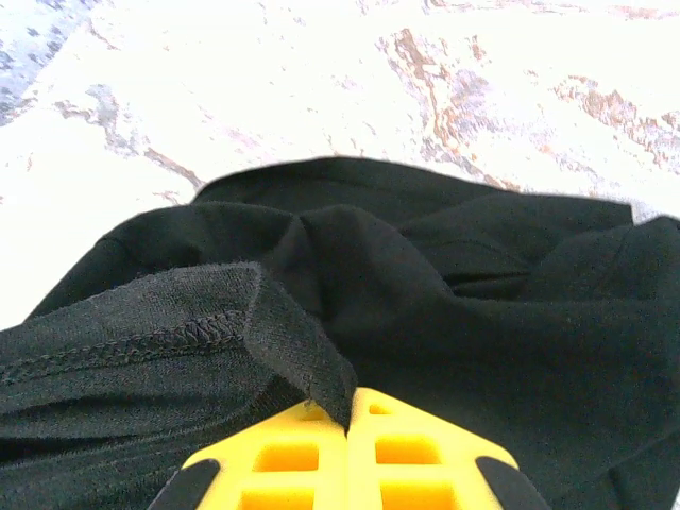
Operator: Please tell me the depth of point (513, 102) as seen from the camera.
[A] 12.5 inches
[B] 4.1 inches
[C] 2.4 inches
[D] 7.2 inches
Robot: A
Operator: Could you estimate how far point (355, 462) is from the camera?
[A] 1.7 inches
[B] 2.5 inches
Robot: B
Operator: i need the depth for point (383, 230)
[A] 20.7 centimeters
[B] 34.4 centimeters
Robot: A
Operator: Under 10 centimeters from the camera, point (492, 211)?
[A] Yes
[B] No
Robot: B
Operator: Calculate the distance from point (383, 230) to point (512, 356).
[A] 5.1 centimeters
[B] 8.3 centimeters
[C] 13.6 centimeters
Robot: B
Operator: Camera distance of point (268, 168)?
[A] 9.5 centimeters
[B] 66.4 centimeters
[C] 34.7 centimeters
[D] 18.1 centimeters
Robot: C
